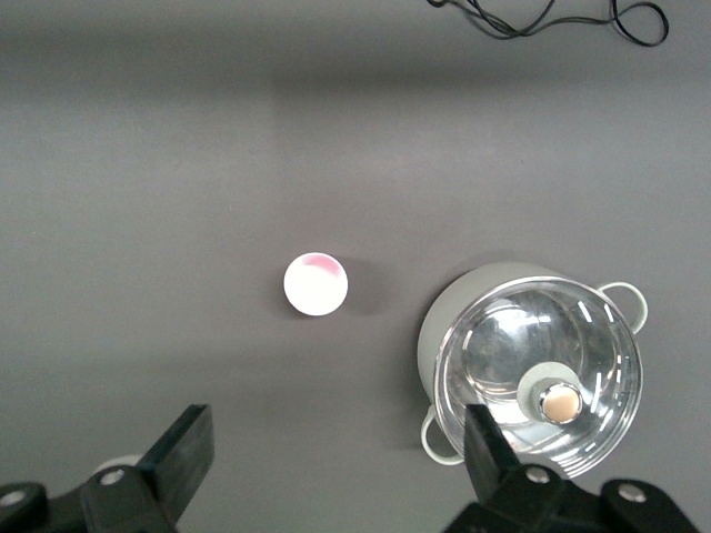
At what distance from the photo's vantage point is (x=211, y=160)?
0.579 meters

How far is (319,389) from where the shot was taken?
62.0cm

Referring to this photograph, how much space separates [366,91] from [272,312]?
1.075 ft

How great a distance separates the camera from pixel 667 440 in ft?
2.092

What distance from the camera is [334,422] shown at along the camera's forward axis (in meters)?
0.626

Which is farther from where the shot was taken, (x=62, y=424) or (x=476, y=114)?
(x=62, y=424)

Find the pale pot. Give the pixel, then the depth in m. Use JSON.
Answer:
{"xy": [534, 372], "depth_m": 0.449}

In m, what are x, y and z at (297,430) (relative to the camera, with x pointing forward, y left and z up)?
(0.627, 0.090, -0.237)

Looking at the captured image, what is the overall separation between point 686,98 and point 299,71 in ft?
1.720

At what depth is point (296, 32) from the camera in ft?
1.846

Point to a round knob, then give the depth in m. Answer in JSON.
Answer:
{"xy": [561, 402], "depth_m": 0.430}

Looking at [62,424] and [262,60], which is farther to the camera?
[62,424]

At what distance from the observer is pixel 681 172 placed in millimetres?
590

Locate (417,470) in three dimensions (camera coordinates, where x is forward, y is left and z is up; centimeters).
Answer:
(63.8, -8.7, -30.1)

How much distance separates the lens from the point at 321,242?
1.954ft

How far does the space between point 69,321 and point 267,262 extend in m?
0.294

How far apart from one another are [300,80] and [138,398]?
0.502 metres

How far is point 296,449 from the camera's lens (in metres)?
0.630

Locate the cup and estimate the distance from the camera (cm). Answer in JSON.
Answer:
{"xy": [316, 285], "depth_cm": 56.7}
